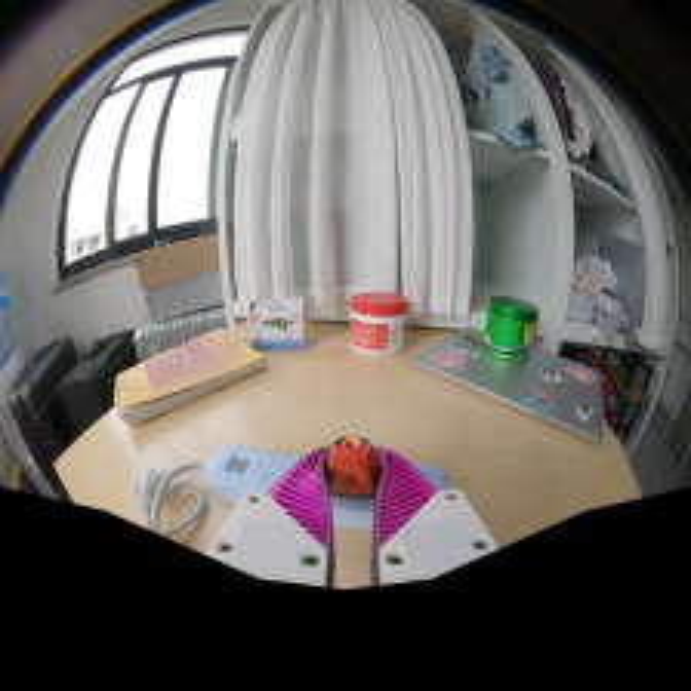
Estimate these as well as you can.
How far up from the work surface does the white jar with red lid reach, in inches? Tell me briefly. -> It's 3.6 in tall.
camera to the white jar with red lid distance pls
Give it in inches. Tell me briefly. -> The white jar with red lid sits about 16.6 in away.
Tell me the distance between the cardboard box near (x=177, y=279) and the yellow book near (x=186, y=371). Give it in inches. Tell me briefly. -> Straight line: 20.4 in.
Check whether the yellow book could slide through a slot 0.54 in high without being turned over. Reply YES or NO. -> NO.
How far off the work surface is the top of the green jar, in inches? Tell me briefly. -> Its top is 4.0 in up.
